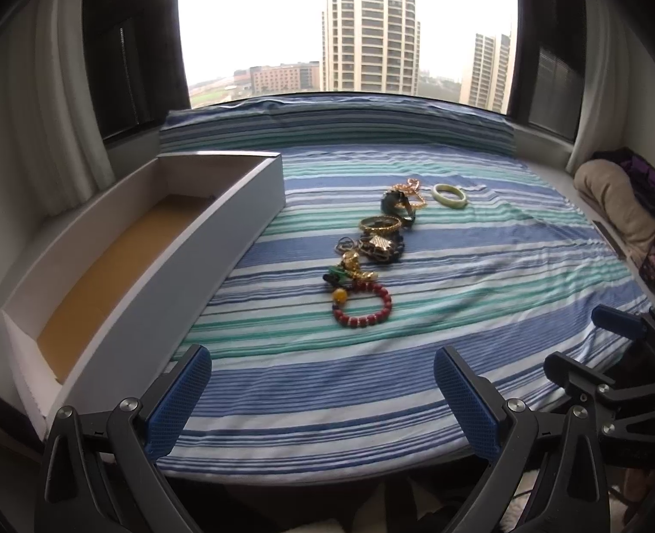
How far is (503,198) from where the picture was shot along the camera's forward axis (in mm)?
506

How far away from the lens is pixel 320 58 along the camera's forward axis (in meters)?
0.690

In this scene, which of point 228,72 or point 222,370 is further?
point 228,72

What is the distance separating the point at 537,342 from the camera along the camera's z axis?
10.32 inches

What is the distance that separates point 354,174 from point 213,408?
0.518 m

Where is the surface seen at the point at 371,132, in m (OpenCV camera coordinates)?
(0.132, -0.396, 0.709)

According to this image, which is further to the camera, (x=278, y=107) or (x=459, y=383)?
(x=278, y=107)

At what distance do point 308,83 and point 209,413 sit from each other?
93.2 cm

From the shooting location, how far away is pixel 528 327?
11.05 inches

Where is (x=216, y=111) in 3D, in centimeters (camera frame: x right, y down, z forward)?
(-33.0, -46.5, 65.1)

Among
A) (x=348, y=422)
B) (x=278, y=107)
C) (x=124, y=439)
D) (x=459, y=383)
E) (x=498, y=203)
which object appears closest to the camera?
(x=124, y=439)

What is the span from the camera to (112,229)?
401 mm

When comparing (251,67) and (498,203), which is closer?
(498,203)

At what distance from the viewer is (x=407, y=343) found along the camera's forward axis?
0.909ft

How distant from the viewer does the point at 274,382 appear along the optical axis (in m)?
0.243

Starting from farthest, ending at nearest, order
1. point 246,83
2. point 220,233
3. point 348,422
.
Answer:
point 246,83, point 220,233, point 348,422

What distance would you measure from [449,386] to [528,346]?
0.900 feet

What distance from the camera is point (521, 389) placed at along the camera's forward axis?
22.1cm

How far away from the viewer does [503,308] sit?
0.304m

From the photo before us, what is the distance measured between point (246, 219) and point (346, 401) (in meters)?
0.270

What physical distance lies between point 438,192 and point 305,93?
1.768 ft

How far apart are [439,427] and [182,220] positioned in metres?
0.514

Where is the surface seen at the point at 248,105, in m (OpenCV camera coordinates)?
(-0.227, -0.470, 0.652)
